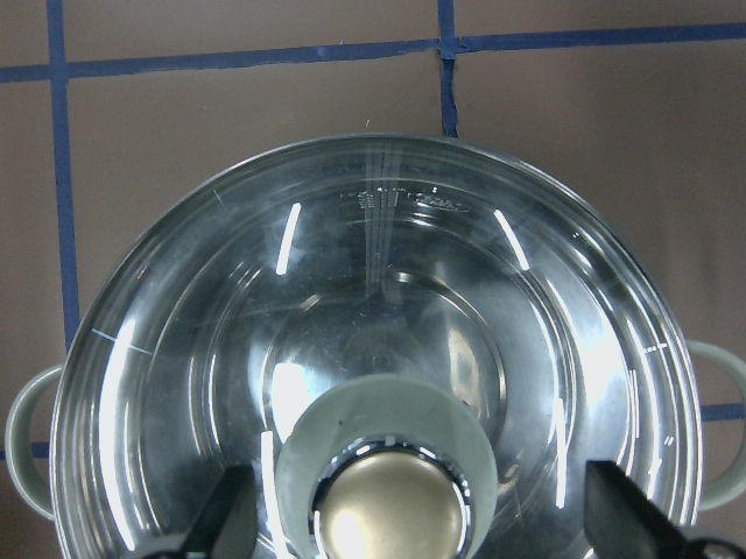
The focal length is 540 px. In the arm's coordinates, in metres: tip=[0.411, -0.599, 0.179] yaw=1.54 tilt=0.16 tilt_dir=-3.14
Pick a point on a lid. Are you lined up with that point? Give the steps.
Lid: at (332, 261)
Going straight down, the gripper lands at: (415, 474)
Error right in the picture ≈ -0.033 m
Error up in the picture ≈ 0.073 m
Picture right, in the arm's axes = (cos(yaw), sin(yaw)) = (cos(1.54), sin(1.54)) = (0.031, 1.000)
Picture up, in the arm's axes = (-sin(yaw), cos(yaw)) = (-1.000, 0.031)
Move = error right * picture right + error up * picture up = -0.033 * (0.031, 1.000) + 0.073 * (-1.000, 0.031) = (-0.074, -0.031) m
New position = tip + move = (0.411, -0.599) + (-0.074, -0.031) = (0.337, -0.630) m
Distance to move = sqrt((-0.074)^2 + (-0.031)^2) = 0.080 m
Lined up (within 0.02 m)? 0.080 >= 0.02, so no
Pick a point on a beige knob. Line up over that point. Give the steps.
Beige knob: at (392, 507)
Going straight down, the gripper lands at: (415, 474)
Error right in the picture ≈ -0.007 m
Error up in the picture ≈ -0.003 m
Picture right, in the arm's axes = (cos(yaw), sin(yaw)) = (cos(1.54), sin(1.54)) = (0.031, 1.000)
Picture up, in the arm's axes = (-sin(yaw), cos(yaw)) = (-1.000, 0.031)
Move = error right * picture right + error up * picture up = -0.007 * (0.031, 1.000) + (-0.003) * (-1.000, 0.031) = (0.003, -0.007) m
New position = tip + move = (0.411, -0.599) + (0.003, -0.007) = (0.414, -0.606) m
Distance to move = sqrt(0.003^2 + (-0.007)^2) = 0.008 m
Lined up to begin with (within 0.02 m)? 0.008 < 0.02, so yes
